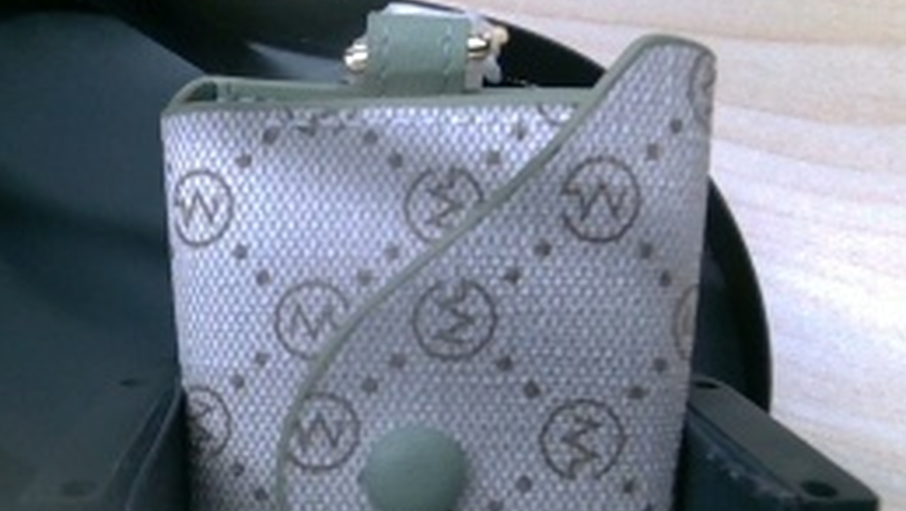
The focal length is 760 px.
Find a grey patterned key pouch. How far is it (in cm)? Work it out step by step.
Location: (439, 232)
Edge pixels: (190, 400), (683, 400)
Size in the image = 683 - 190 = 493 px
Real size ≈ 4.8 cm
Distance from the camera = focal length * real size / size in the image = 760 * 4.8 / 493 = 7.4 cm
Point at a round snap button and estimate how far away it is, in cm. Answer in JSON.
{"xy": [411, 477], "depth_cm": 7.0}
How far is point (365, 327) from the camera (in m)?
0.07
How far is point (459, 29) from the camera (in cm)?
7.7
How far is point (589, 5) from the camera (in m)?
0.16
